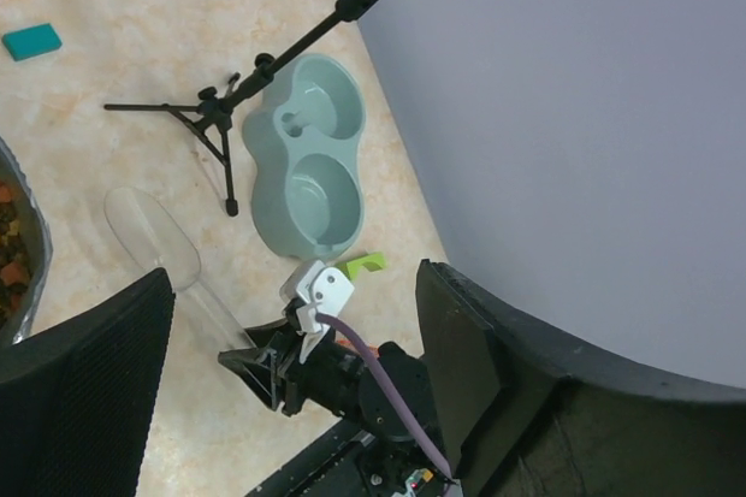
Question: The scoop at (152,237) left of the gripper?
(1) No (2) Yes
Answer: (2)

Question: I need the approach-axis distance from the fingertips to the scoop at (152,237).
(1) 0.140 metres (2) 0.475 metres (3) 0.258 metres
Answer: (3)

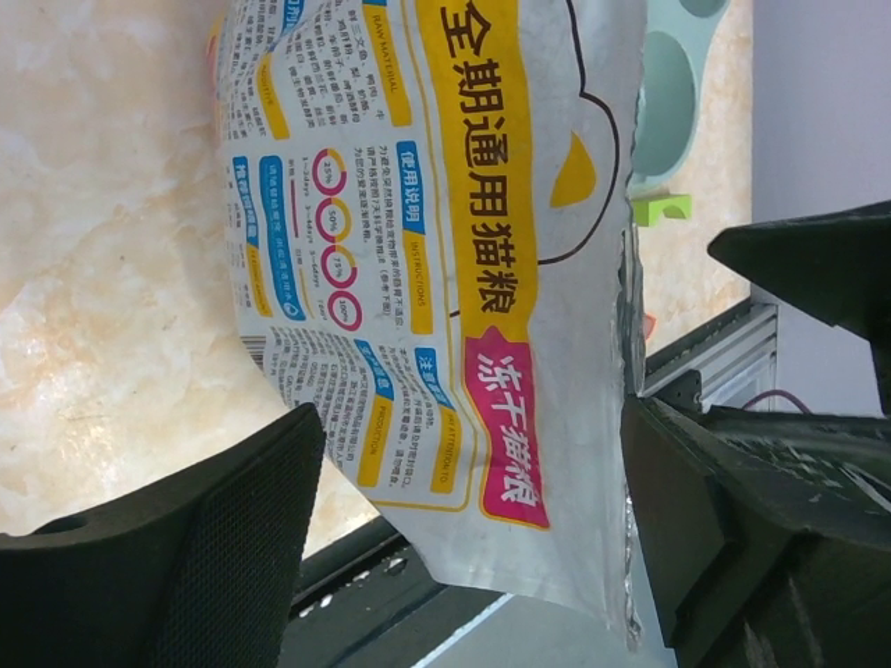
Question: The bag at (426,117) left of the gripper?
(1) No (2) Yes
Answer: (2)

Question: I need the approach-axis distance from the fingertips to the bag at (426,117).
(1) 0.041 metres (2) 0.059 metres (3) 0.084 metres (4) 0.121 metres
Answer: (4)

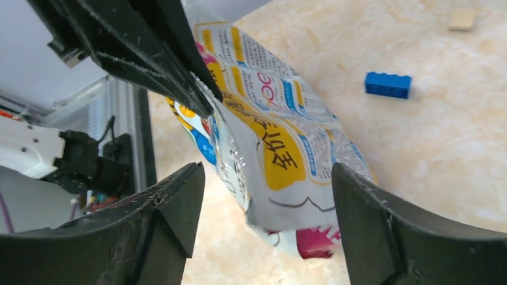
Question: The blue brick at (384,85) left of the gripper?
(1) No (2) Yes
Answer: (1)

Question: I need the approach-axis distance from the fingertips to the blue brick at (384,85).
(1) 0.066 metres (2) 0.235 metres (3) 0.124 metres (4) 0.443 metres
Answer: (2)

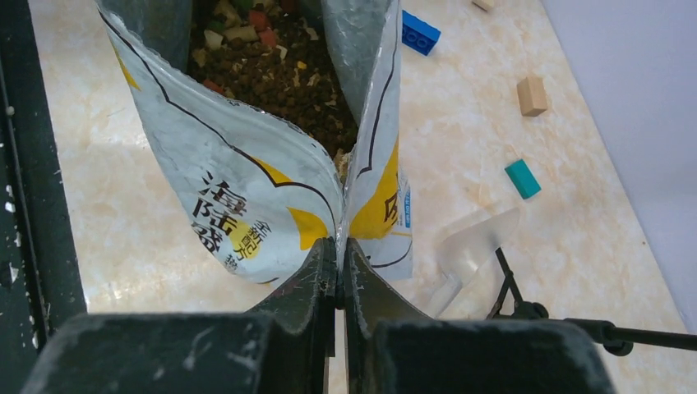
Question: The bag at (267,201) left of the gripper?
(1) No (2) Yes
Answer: (2)

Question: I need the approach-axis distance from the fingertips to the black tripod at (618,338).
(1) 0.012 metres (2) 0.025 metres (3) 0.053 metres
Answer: (1)

